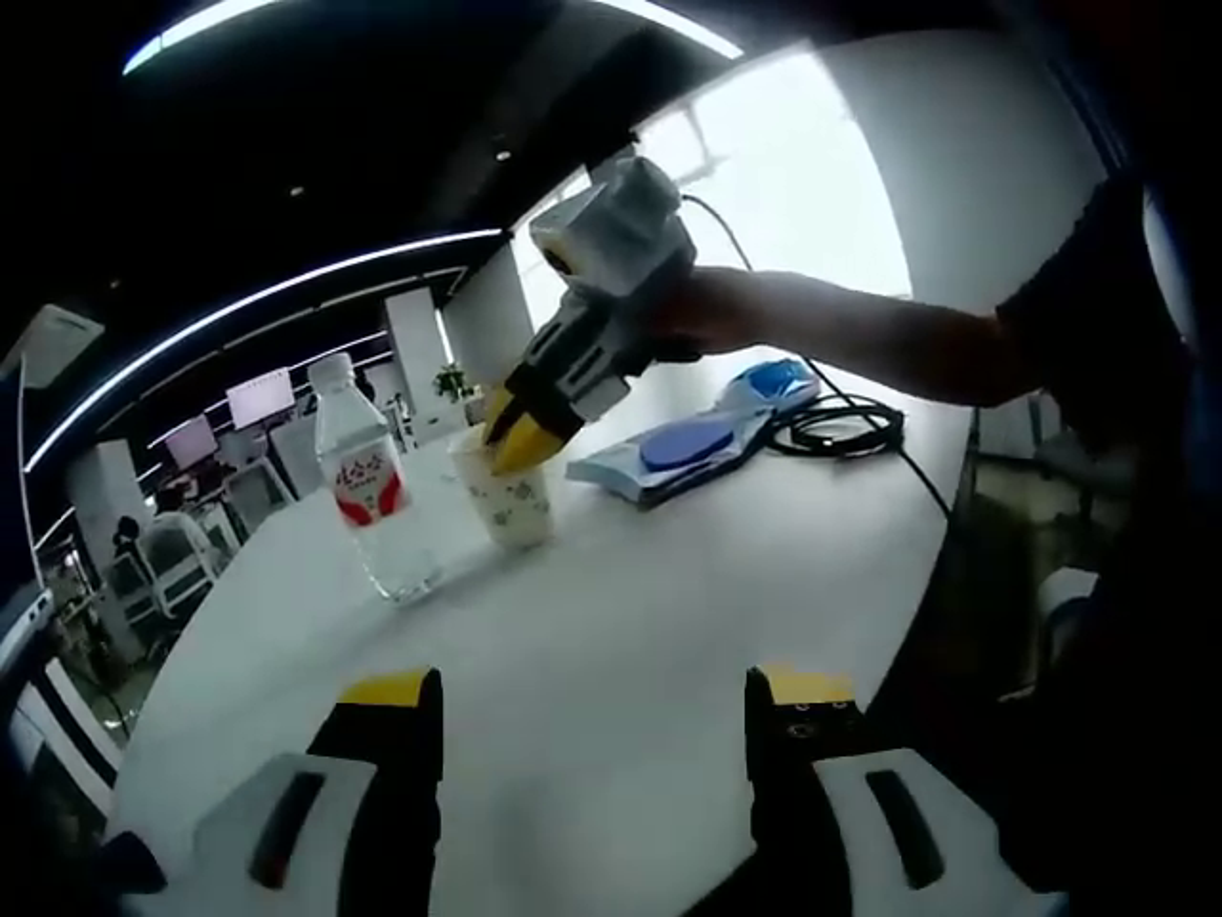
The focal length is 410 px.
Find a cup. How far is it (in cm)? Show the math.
Location: (510, 501)
Endpoints: (472, 503), (538, 468)
Span in pixels = sqrt((538 - 472)^2 + (503 - 468)^2) = 75 px
Actual span ≈ 5.3 cm
Depth = focal length * actual span / span in pixels = 410 * 5.3 / 75 = 29.0 cm
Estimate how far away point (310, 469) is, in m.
1.172
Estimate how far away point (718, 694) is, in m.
0.133
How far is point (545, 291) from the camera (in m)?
4.343
